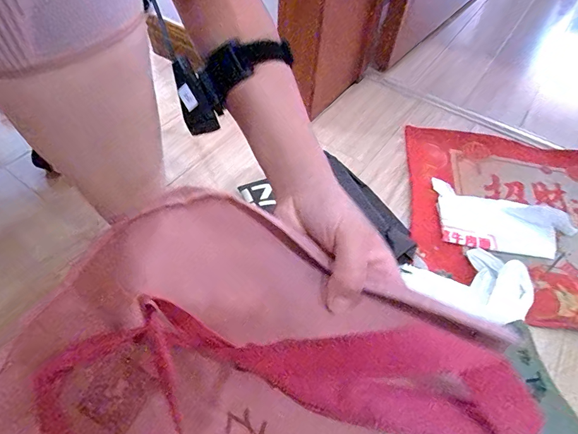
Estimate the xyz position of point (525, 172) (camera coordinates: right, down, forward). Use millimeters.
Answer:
(444, -83, 694)

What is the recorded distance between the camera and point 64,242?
0.60 m

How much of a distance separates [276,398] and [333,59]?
80.9 centimetres

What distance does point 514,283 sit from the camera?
1.728 ft

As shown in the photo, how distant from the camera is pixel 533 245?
58.8 cm

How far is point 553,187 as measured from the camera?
675mm

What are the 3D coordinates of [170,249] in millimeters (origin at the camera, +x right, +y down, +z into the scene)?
(-96, 26, 298)

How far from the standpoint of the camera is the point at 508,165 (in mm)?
691

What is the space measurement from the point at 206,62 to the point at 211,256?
17.9 cm

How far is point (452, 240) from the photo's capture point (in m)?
0.59

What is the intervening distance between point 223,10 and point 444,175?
0.52 metres

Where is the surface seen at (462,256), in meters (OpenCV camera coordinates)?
(0.263, 0.060, 0.564)

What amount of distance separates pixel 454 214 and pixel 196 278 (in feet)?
1.53

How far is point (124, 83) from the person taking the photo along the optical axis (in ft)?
0.88

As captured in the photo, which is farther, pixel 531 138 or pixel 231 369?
pixel 531 138

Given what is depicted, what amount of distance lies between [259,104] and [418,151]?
49.2 cm

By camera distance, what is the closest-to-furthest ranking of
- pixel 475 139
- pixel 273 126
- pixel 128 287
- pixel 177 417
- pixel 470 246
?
pixel 177 417
pixel 128 287
pixel 273 126
pixel 470 246
pixel 475 139

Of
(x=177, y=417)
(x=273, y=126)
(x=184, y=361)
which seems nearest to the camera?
(x=177, y=417)

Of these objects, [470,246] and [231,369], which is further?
[470,246]

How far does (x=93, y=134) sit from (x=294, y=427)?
24.8 centimetres

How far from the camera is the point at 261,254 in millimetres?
292

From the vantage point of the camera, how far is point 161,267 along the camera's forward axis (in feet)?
0.97

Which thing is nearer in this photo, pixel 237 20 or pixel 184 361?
pixel 184 361
